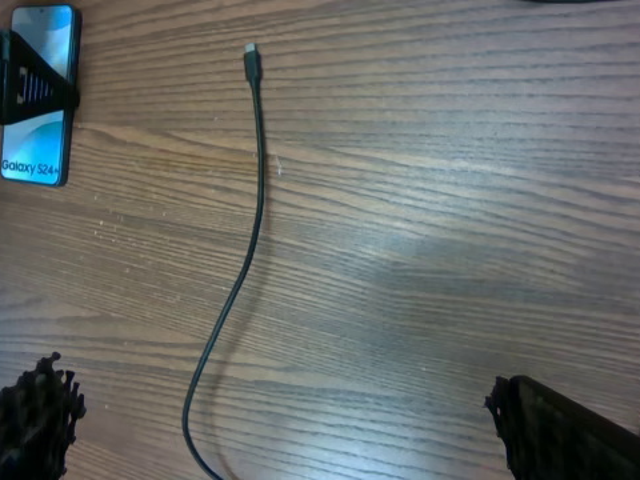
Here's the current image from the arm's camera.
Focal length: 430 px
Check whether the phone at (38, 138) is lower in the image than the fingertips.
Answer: No.
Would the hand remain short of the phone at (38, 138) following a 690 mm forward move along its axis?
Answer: no
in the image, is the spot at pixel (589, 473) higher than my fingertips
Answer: No.
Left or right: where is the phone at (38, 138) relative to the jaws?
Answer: Left for the phone at (38, 138).
